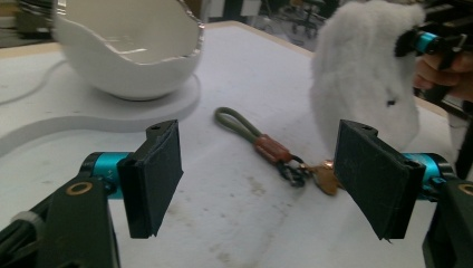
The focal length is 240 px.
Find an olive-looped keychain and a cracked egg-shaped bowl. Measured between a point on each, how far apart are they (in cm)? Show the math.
Olive-looped keychain: pixel (268, 147), depth ≈ 24.7 cm
Cracked egg-shaped bowl: pixel (131, 41), depth ≈ 28.9 cm
Difference in the image plane ≈ 20.2 cm
Depth difference = 28.9 - 24.7 = 4.2 cm
Straight-line distance = √(difference in the image plane² + depth difference²) = √(20.2² + 4.2²) = 20.6 cm
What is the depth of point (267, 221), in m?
0.192
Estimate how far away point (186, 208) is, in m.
0.186
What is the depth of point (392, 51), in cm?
19.9
